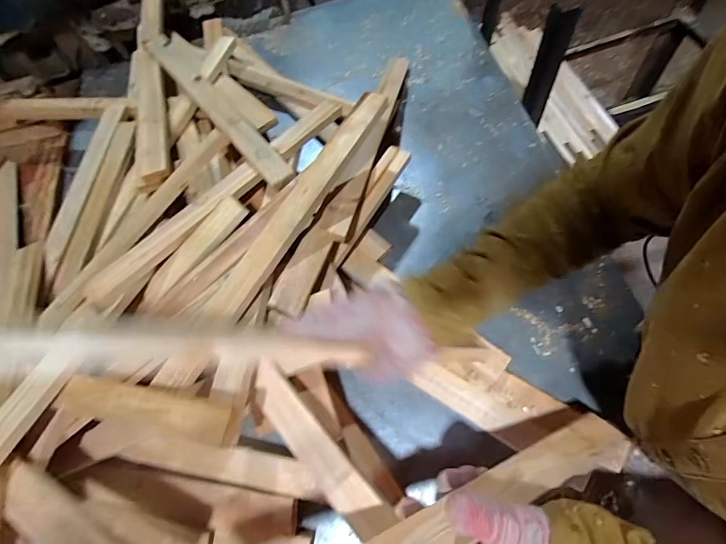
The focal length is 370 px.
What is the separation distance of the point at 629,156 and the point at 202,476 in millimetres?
558

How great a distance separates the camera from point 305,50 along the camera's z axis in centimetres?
82.4

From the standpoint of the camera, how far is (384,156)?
23.21 inches

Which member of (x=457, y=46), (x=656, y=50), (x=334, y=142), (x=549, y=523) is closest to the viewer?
(x=549, y=523)

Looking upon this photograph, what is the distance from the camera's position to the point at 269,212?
0.512 meters

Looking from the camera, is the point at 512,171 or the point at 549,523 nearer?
the point at 549,523

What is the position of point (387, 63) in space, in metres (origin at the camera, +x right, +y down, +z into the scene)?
(0.052, -0.441, 0.774)

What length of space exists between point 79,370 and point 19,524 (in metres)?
0.150

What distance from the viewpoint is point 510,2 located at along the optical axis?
1.836 meters

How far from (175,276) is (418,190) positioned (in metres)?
0.407

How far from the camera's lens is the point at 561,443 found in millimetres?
374

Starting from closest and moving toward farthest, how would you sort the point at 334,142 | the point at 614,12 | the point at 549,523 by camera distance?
the point at 549,523, the point at 334,142, the point at 614,12

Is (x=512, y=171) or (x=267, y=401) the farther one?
(x=512, y=171)

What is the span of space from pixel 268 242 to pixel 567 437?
0.399 metres

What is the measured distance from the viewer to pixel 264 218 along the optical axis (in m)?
0.512

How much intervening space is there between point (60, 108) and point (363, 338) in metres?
0.802

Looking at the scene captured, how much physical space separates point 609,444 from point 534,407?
0.325ft

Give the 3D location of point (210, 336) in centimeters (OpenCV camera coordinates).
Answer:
(-17.0, 7.1, 40.8)

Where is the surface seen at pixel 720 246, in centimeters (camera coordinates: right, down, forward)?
(19.4, -1.4, 20.0)

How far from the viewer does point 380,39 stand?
0.810 metres

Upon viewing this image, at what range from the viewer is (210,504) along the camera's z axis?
1.469 feet

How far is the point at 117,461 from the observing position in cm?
47.1

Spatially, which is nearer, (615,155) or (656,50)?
(615,155)
